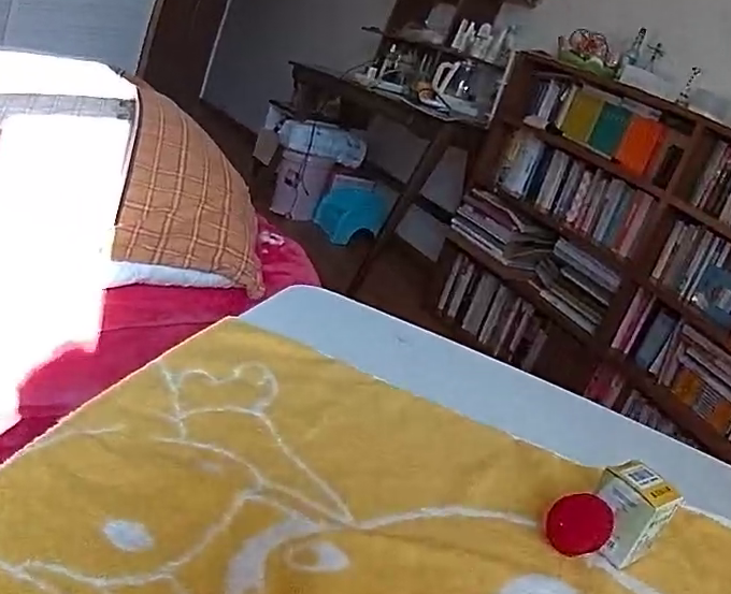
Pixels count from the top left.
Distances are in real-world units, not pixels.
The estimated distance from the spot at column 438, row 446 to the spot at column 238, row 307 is 0.8 m.
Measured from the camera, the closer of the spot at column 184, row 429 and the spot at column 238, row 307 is the spot at column 184, row 429.
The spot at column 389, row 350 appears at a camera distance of 0.6 m.
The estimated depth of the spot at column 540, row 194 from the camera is 2.2 m.
